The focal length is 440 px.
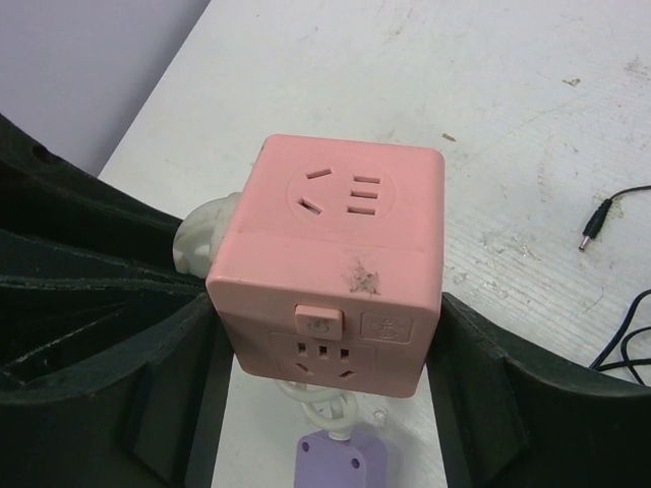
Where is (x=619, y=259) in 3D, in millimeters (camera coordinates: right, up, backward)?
(180, -10, -262)

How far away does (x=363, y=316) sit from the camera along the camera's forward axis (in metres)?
0.110

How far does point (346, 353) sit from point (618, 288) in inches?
8.48

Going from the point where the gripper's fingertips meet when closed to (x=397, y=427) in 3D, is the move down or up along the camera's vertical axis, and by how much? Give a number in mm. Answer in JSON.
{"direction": "down", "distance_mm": 108}

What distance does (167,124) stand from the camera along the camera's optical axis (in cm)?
52.6

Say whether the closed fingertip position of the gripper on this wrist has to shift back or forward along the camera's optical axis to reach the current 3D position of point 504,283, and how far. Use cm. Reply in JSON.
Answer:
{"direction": "forward", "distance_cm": 14.3}

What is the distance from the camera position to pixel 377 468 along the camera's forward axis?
10.27 inches

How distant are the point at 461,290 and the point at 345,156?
200 mm

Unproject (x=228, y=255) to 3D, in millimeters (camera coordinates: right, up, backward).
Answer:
(-25, -3, -113)

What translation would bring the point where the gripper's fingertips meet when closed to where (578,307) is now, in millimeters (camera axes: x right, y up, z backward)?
(155, -21, -117)

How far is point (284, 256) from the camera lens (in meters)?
0.112

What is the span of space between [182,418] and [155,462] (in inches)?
0.57

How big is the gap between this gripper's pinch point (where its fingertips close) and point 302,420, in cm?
22.3

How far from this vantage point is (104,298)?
14.7cm

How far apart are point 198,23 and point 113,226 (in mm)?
489

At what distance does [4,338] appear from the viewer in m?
0.143

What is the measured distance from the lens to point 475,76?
13.54 inches

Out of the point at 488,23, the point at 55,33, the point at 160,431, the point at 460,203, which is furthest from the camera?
the point at 55,33

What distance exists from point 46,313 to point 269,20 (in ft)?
1.424

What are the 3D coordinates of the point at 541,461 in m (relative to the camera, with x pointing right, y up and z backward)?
(0.032, -0.032, -0.063)

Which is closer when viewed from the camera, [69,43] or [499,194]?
[499,194]

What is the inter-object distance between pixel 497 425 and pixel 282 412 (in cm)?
29.4

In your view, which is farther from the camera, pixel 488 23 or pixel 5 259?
pixel 488 23

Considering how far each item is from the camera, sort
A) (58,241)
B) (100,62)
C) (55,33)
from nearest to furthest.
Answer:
(58,241), (55,33), (100,62)

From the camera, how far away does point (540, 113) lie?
1.018 feet

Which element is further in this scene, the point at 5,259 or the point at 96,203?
the point at 96,203

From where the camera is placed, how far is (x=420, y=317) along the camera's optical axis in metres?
0.107
